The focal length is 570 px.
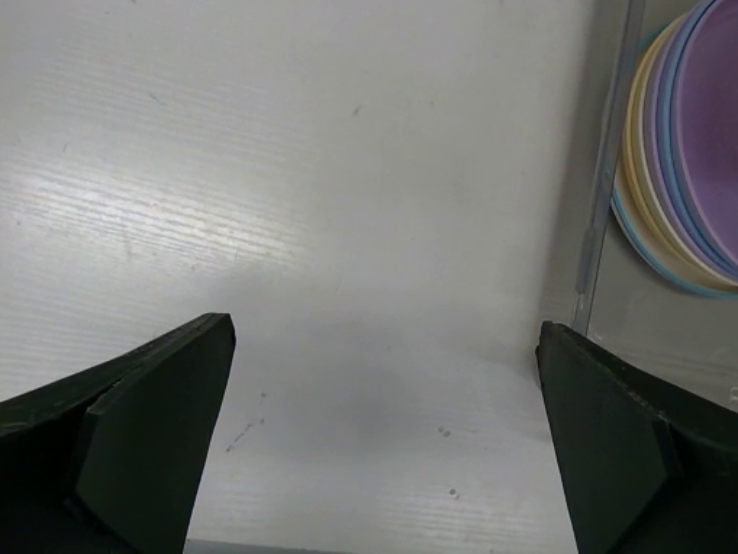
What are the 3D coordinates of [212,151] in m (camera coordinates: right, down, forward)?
(-0.091, -0.073, 0.336)

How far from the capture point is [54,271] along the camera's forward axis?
31.9 cm

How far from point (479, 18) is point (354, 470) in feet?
0.997

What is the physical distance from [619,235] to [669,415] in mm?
347

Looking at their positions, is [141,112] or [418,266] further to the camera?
[418,266]

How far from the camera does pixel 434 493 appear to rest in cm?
36.8

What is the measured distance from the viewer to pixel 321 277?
1.148ft

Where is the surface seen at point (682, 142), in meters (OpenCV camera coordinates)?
(0.185, -0.079, 0.322)

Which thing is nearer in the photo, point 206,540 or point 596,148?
point 206,540

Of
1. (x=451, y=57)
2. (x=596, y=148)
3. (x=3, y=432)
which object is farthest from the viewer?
(x=596, y=148)

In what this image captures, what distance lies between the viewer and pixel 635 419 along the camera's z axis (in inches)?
3.32

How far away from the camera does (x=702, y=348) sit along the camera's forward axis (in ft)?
1.356

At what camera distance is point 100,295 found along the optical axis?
32.5 cm

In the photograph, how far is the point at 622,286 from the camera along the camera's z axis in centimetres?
39.7

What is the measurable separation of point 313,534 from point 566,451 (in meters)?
0.270

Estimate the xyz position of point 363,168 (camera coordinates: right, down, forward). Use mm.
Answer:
(-3, -67, 355)

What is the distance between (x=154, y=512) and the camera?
0.110 meters

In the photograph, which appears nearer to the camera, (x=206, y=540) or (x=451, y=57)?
(x=206, y=540)

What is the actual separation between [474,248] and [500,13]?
0.160m

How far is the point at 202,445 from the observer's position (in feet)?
0.441

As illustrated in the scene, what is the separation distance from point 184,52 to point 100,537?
30.2 centimetres

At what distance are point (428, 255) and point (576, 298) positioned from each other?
11.2cm

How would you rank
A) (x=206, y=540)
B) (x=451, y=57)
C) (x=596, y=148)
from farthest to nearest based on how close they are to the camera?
(x=596, y=148)
(x=451, y=57)
(x=206, y=540)
